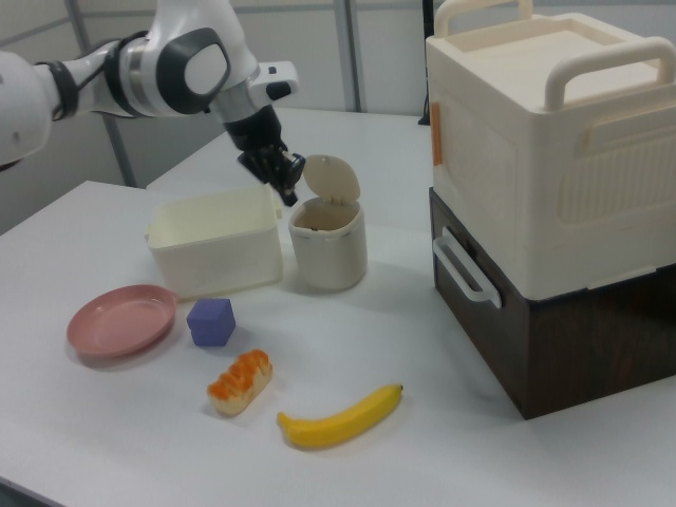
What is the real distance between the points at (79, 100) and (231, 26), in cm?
20.8
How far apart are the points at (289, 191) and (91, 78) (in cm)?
32.8
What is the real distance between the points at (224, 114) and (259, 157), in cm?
10.5
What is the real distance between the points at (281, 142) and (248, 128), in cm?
5.7
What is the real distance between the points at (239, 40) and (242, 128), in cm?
11.8
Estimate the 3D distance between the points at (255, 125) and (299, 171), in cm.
10.2
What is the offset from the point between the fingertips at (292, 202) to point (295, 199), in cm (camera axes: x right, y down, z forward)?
0.6, -0.4, -1.6
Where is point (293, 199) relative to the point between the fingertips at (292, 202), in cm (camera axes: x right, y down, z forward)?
0.3, -0.3, -1.9
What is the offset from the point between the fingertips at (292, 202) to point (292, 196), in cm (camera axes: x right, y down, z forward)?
0.2, -0.6, -2.2
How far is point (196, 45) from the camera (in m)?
0.76
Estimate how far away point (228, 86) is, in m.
0.84
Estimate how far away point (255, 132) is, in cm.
89.1
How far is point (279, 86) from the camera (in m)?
0.86
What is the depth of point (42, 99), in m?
0.61
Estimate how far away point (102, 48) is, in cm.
80.9
